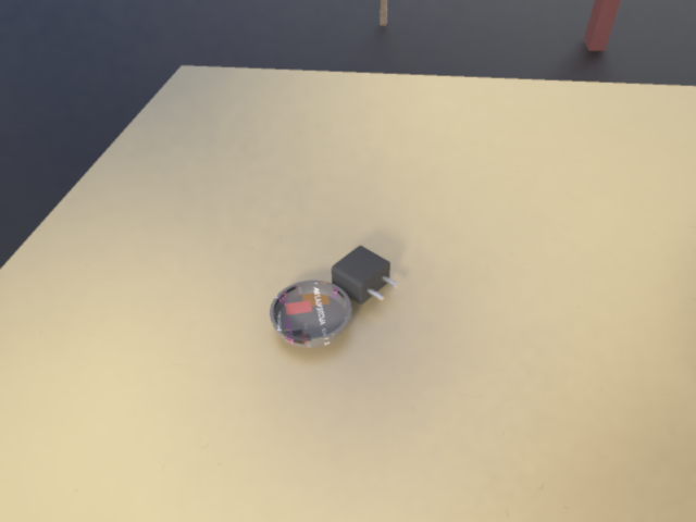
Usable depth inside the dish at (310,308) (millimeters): 11
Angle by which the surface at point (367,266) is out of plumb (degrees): 90
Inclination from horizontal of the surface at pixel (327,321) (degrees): 0
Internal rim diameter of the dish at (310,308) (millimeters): 59
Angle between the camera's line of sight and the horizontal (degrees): 43
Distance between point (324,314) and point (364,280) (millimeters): 43
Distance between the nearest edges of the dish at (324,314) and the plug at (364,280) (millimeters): 5
